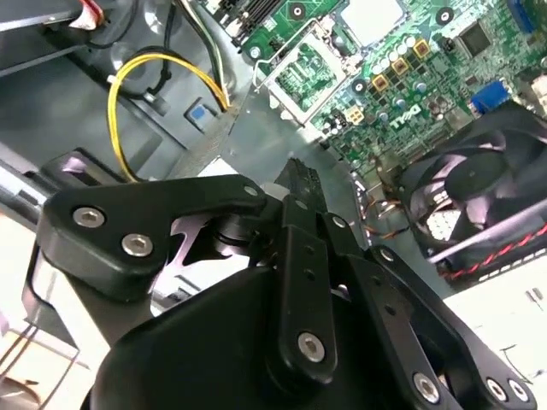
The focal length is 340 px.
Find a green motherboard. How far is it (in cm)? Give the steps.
Pixel: (394, 74)
Edge pixels: (268, 89), (521, 89)
Size in the image = 521 - 268 = 253 px
Actual size ≈ 19.9 cm
Distance = focal length * actual size / size in the image = 340 * 19.9 / 253 = 26.7 cm
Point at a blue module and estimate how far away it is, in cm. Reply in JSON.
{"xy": [492, 96], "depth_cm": 26.3}
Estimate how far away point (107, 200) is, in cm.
8.0
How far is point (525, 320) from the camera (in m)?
0.437
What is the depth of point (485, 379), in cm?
8.0
